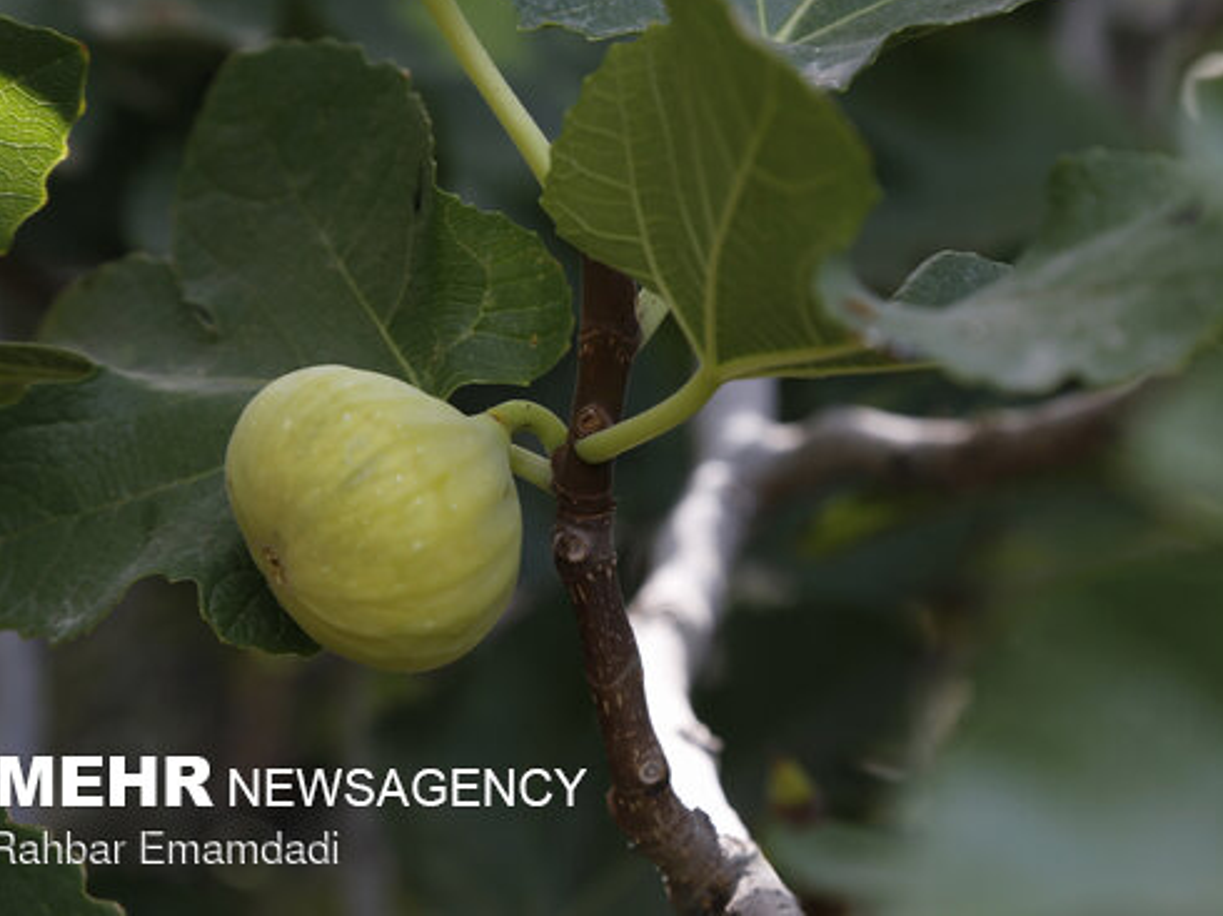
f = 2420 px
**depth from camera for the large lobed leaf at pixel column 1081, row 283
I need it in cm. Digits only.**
31.1

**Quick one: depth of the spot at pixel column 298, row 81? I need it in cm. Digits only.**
43.3

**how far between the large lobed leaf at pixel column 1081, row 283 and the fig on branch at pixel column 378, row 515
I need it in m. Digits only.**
0.110

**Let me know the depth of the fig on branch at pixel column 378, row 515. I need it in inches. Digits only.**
14.0

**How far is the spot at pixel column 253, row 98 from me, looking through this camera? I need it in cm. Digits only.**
43.5

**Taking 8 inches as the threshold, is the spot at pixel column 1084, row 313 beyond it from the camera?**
Yes.

